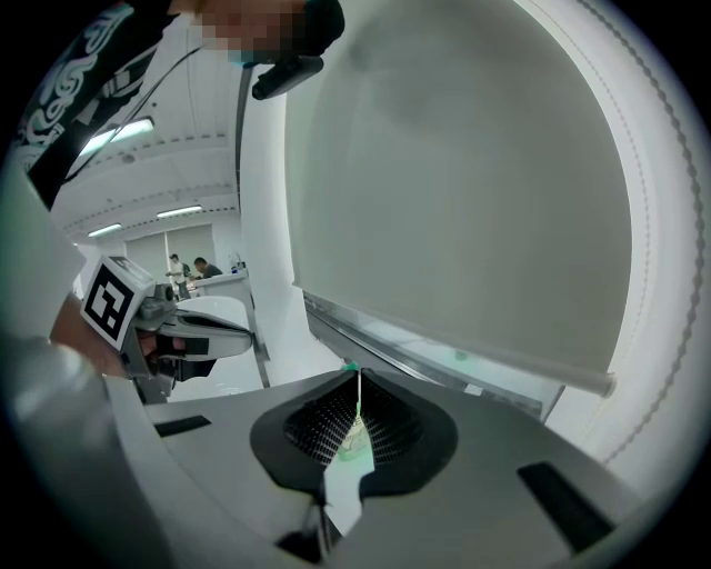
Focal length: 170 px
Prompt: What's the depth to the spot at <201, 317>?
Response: 0.140 m

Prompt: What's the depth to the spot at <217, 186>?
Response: 2.987 m

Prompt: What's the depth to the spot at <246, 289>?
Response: 1.548 m

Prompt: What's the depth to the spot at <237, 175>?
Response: 2.664 m

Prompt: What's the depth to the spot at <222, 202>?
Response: 3.421 m

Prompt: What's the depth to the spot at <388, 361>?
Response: 0.557 m

